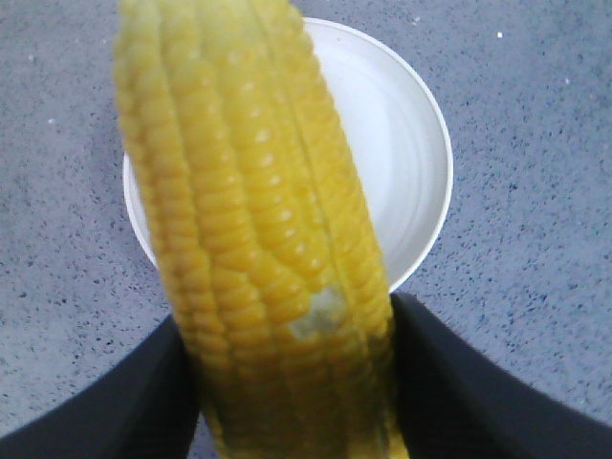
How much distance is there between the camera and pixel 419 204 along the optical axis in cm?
28.4

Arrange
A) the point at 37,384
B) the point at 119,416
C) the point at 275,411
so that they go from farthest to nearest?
the point at 37,384 > the point at 275,411 > the point at 119,416

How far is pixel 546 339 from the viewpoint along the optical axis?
0.274 m

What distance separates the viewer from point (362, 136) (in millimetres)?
305

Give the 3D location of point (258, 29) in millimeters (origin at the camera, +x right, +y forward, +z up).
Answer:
(-6, 85, 32)

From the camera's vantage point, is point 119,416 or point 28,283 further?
point 28,283

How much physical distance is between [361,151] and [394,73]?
0.176ft

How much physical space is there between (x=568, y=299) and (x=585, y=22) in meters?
0.193

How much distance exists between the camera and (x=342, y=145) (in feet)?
0.311

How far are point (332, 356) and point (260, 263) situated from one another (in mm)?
23

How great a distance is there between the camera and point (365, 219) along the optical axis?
0.320 feet

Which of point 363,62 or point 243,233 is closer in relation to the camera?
point 243,233

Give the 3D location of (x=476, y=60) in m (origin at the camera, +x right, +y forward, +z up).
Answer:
(0.124, 0.323, 0.102)

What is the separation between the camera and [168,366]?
0.288 ft

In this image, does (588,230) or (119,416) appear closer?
(119,416)

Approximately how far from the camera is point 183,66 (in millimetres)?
81

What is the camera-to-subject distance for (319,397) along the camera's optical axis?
0.090 meters

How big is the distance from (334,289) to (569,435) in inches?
1.63

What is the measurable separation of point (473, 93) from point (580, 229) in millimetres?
109

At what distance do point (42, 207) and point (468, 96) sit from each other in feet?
0.948

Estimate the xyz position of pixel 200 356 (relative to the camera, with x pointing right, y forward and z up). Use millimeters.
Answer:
(-19, 93, -29)

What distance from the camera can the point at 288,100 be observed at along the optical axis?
0.280ft

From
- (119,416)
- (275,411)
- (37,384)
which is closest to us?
(119,416)
